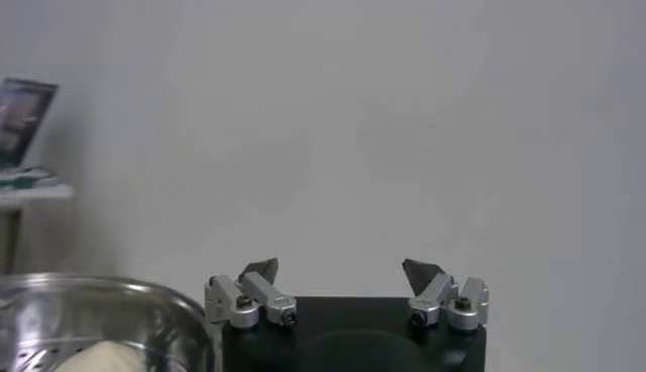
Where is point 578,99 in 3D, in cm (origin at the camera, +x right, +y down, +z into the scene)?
(26.0, -9.0, 33.8)

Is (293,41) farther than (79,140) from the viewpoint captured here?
No

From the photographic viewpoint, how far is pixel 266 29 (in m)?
0.588

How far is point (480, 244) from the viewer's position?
388mm

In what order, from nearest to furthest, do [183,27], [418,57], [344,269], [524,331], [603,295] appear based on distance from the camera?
[603,295]
[524,331]
[418,57]
[344,269]
[183,27]

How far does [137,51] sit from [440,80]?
792 mm

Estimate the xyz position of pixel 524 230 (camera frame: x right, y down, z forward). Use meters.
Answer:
(0.219, 0.048, 0.364)

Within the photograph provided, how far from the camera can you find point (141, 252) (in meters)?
0.803

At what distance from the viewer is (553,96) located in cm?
35.0

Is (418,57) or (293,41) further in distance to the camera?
(293,41)

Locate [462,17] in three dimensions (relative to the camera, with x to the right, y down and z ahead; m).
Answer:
(0.167, -0.208, 0.403)

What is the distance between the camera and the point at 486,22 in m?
0.388

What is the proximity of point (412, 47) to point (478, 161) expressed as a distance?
0.175 metres

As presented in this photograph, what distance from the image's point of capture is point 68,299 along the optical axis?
0.362m

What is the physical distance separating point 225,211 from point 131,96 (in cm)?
47.0

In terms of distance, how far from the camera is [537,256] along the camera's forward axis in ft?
1.171

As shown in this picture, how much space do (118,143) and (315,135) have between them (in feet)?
2.121

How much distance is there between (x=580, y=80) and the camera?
33.8cm

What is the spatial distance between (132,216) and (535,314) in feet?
2.830

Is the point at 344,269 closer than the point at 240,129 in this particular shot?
Yes

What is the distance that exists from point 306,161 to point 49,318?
37.2 centimetres

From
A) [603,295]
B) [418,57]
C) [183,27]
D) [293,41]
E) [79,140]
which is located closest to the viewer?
[603,295]

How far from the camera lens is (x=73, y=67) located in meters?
1.055
